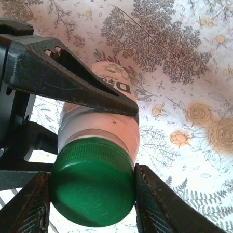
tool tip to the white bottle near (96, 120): 3.1 centimeters
